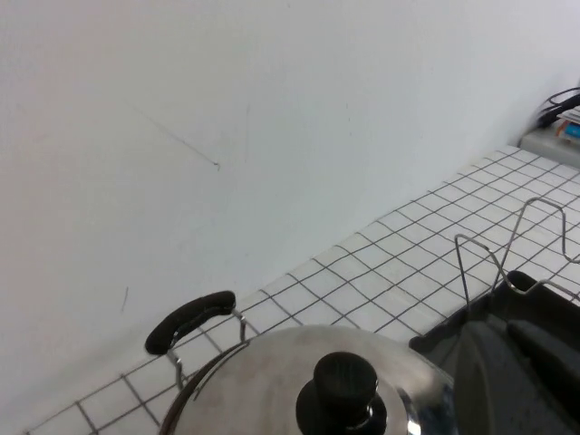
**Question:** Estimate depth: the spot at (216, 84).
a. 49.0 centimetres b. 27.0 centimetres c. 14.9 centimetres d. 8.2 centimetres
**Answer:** a.

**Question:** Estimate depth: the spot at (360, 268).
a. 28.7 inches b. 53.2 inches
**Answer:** a.

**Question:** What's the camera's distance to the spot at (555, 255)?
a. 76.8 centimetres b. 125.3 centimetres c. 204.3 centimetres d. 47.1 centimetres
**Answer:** a.

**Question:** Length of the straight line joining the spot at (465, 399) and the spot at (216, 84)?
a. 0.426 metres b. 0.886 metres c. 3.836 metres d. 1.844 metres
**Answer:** a.

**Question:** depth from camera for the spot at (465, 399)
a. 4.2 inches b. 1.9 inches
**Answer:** a.

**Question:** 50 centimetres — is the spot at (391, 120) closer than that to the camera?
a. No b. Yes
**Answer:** a.

